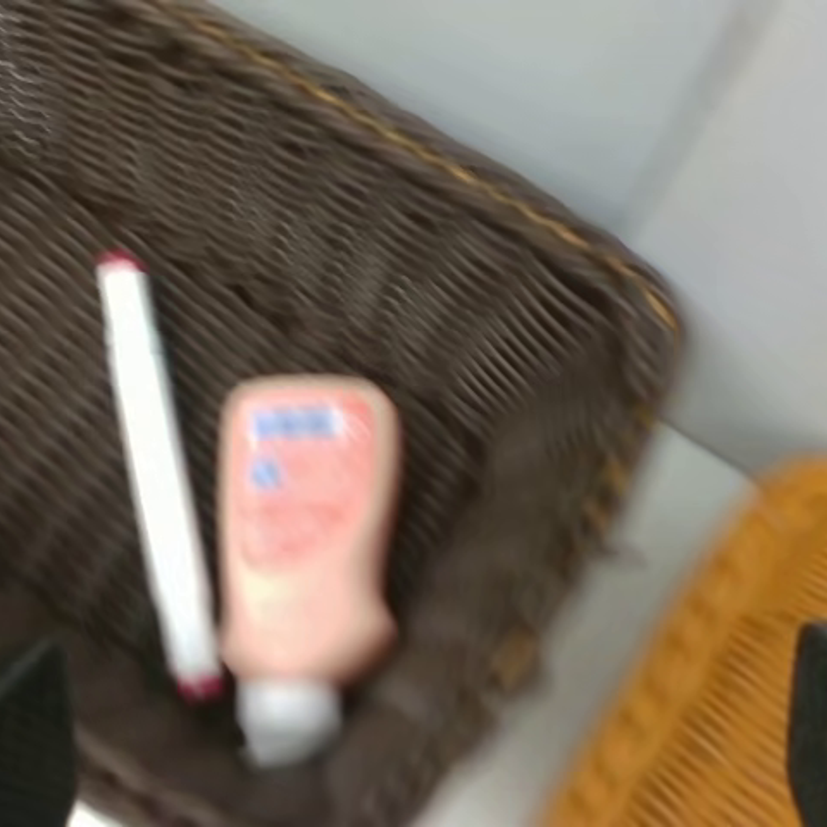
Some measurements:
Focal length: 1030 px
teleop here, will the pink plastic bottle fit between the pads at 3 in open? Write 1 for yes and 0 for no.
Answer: 1
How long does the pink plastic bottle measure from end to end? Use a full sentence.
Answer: The length of the pink plastic bottle is about 4.3 in.
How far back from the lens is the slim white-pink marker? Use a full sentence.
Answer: From the viewpoint of this photo, the slim white-pink marker is 13.0 in away.
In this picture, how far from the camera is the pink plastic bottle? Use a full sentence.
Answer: The pink plastic bottle appears at a camera distance of 12.0 in.
